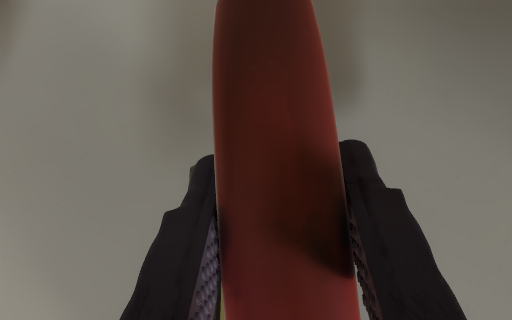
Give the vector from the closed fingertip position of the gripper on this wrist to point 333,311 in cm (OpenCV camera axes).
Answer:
(1.0, 3.4, -5.2)

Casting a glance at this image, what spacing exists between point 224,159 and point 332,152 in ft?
0.097

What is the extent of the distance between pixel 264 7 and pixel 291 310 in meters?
0.091

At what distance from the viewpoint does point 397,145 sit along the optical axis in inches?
11.32

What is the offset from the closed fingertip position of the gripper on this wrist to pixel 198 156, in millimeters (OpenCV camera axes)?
(-46, -5, 134)

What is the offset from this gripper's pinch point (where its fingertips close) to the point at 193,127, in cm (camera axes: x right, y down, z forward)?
(-5.0, -2.4, 14.4)

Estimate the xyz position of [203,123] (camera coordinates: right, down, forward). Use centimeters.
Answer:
(-3.4, -2.4, 31.2)

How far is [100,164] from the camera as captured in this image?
0.309 meters

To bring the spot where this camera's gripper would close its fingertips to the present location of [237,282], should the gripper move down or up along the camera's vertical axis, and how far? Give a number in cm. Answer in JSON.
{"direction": "down", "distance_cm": 2.8}

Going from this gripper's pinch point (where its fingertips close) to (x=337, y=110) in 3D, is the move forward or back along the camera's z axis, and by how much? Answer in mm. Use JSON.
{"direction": "forward", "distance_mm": 136}

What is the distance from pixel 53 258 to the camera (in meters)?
0.284

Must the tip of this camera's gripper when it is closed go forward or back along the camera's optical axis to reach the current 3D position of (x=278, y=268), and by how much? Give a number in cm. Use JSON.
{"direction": "back", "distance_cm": 4.9}

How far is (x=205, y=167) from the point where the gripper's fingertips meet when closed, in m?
0.029

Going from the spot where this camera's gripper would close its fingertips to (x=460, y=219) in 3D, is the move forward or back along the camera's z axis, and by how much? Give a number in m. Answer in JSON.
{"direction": "forward", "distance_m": 0.095}

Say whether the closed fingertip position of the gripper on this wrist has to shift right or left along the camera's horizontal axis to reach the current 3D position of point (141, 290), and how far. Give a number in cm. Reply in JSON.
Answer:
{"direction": "left", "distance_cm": 3.4}

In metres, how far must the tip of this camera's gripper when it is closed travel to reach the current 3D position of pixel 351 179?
0.037

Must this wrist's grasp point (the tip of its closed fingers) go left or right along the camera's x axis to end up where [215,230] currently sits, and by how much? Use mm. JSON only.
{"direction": "left", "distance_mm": 20}

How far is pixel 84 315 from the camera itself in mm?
267

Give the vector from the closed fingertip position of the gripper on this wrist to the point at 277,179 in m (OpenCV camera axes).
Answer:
(-0.004, 0.002, -0.042)

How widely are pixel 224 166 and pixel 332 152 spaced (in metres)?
0.030
